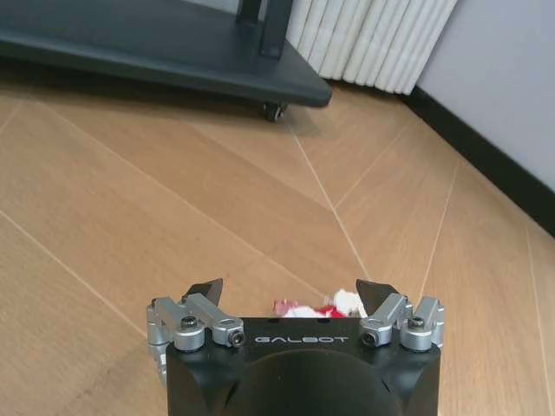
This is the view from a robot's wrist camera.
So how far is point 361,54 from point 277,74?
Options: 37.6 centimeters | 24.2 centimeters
37.6 centimeters

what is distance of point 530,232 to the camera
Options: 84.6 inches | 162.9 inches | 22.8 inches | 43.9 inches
22.8 inches

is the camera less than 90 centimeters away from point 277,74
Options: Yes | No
Yes

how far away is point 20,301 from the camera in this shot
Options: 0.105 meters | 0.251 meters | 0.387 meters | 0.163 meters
0.251 meters

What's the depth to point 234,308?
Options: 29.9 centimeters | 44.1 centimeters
29.9 centimeters

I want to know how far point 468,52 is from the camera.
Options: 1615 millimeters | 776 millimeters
776 millimeters

